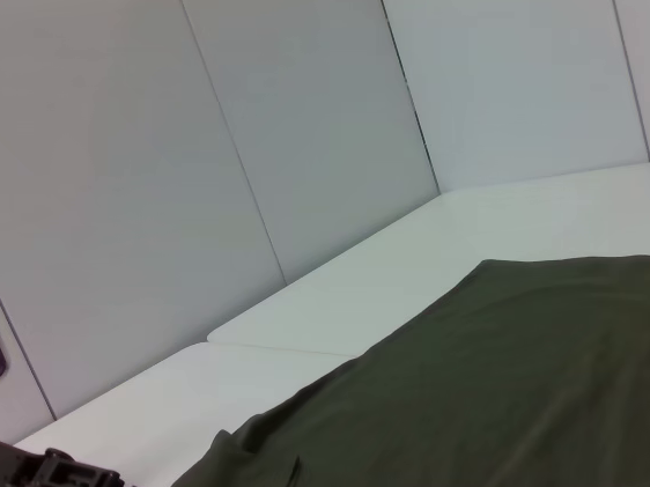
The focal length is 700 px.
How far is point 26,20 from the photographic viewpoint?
2.924 ft

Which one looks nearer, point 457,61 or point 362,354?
point 362,354

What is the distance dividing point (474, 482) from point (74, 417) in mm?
588

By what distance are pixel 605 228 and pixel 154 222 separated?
59.4cm

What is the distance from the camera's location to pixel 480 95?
1202mm

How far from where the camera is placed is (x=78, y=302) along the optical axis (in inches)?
36.11

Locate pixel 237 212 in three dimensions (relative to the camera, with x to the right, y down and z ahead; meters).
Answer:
(-0.134, -0.048, 1.074)

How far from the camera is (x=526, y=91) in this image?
1.134 m

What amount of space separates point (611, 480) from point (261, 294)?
2.423 ft

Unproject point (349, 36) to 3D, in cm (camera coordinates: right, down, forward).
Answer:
(4.4, -36.4, 122.9)

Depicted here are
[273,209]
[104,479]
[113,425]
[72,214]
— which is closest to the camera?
[104,479]

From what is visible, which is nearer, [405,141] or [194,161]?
[194,161]

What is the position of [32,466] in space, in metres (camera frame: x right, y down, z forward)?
(-0.215, 0.164, 0.527)

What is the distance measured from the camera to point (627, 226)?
2.718 feet

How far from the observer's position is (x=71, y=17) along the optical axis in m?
0.926

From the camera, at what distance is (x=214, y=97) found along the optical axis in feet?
3.468

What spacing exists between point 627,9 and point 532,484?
2.523ft

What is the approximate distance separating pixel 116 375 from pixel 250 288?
9.42 inches

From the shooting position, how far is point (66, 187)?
913 millimetres

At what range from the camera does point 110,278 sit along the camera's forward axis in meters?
0.944

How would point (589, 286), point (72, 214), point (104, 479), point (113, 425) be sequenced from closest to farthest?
point (104, 479) → point (589, 286) → point (113, 425) → point (72, 214)

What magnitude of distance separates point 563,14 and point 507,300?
20.67 inches

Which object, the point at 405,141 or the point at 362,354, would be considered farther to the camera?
the point at 405,141
